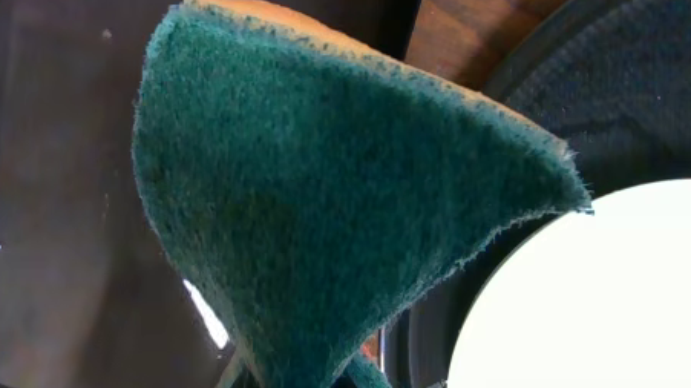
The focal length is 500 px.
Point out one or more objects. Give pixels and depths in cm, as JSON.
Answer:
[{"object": "shallow rectangular black tray", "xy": [29, 164], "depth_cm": 21.7}, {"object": "folded green scouring sponge", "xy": [320, 226], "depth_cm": 7.2}]

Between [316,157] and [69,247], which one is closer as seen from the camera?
[316,157]

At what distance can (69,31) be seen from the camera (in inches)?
8.24

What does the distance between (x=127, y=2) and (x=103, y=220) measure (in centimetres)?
9.9

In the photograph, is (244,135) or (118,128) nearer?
(244,135)

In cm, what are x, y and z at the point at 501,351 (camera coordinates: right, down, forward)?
(7.3, 7.5, 24.1)

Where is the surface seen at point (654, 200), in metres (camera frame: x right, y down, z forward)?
(0.136, 0.003, 0.233)

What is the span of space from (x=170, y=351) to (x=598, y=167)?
0.710 ft

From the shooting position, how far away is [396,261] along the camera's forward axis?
7.6 cm

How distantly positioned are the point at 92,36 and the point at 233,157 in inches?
7.11

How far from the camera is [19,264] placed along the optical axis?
0.224 m

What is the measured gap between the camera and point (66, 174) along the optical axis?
0.219 meters

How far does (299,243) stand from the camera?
0.072 metres

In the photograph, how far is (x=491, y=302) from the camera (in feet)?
0.776

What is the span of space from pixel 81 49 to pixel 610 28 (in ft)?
0.740

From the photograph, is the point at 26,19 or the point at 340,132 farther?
the point at 26,19

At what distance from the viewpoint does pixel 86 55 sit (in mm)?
212

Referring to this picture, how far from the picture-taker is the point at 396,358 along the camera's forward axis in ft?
0.785
